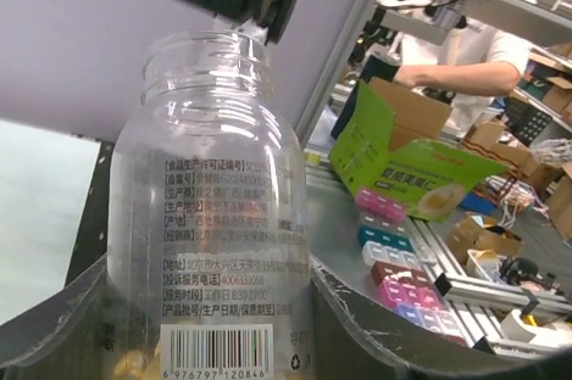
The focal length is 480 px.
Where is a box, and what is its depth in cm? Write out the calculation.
Location: (387, 151)
Edges: (347, 127), (478, 181)
Size in pixels = sqrt((478 - 347)^2 + (181 - 127)^2) = 142 px
Real size ≈ 25.6 cm
Distance from the camera = focal length * real size / size in pixels = 480 * 25.6 / 142 = 86.5 cm
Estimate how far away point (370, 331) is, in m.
0.084
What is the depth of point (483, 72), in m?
1.183
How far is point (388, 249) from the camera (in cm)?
75.1
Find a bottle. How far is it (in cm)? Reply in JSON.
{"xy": [210, 364], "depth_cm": 9.9}
